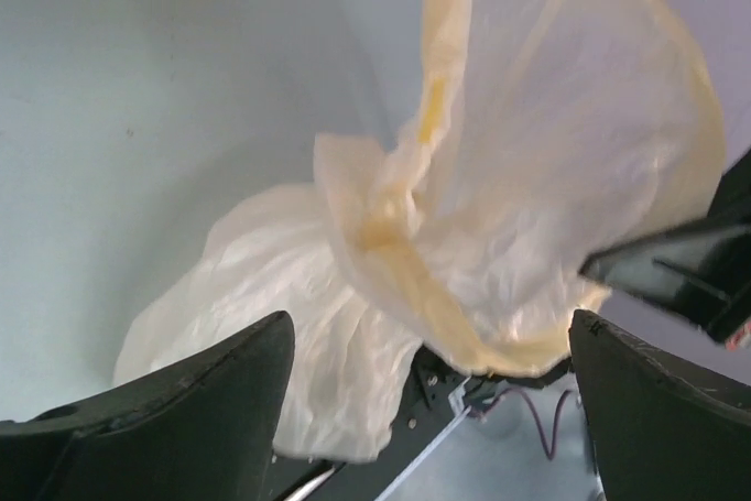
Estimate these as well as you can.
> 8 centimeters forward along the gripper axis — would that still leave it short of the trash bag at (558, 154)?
yes
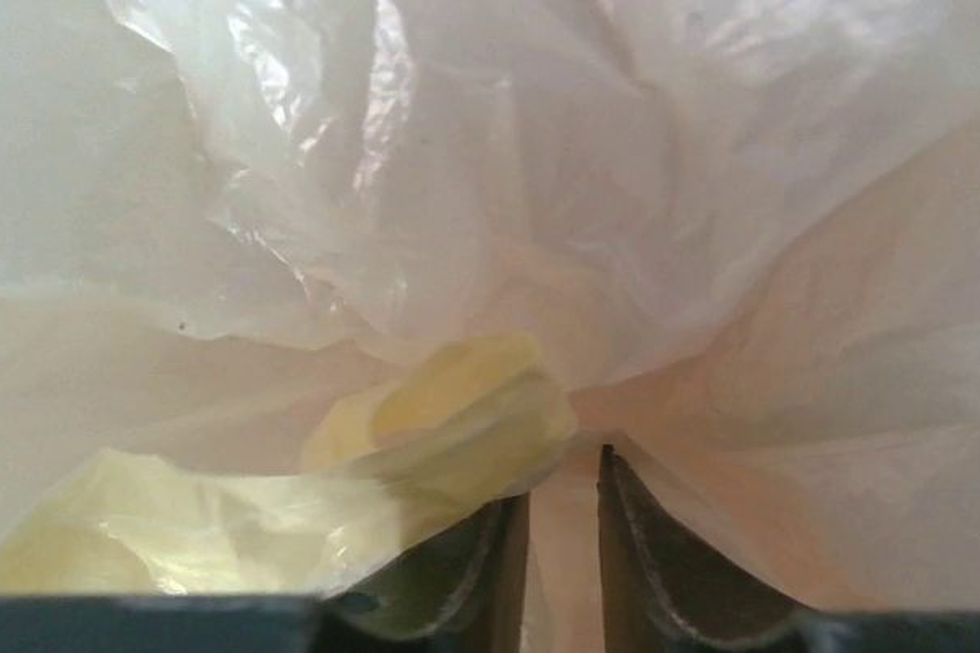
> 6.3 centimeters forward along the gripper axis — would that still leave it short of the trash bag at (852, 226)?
no
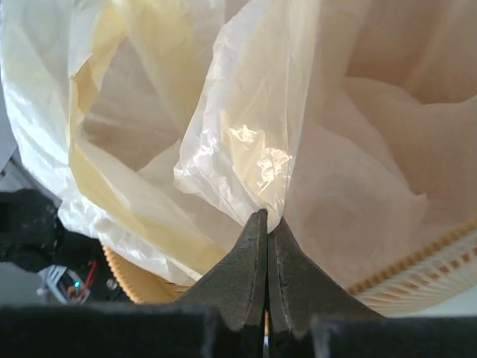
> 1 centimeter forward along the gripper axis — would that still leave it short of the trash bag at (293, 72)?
yes
